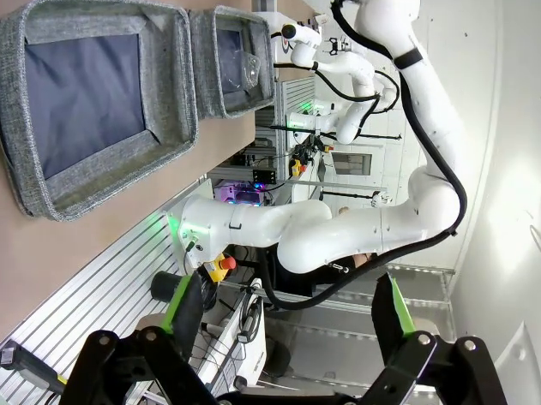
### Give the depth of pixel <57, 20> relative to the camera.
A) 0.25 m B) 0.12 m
A

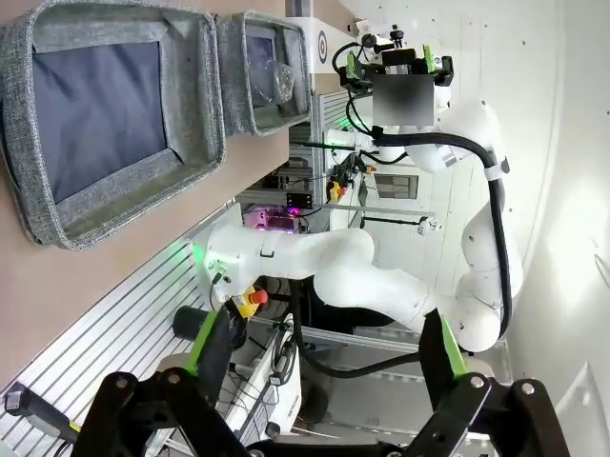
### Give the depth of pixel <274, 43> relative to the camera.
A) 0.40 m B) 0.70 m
B

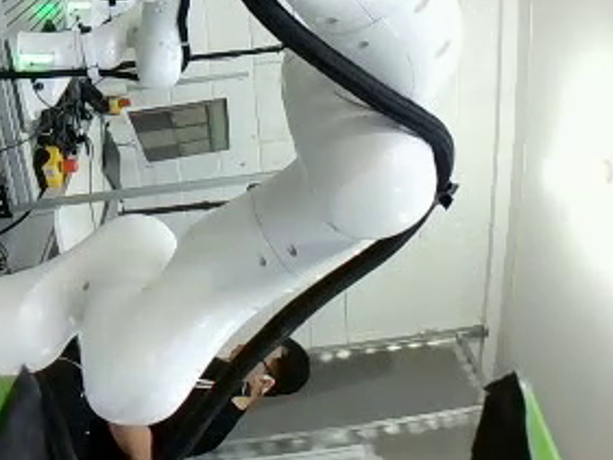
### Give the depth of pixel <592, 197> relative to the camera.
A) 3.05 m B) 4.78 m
A

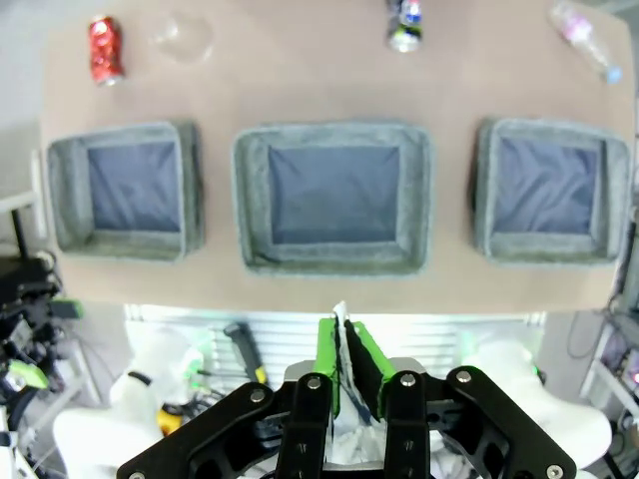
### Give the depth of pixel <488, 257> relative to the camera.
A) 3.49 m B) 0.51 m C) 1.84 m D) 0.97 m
B

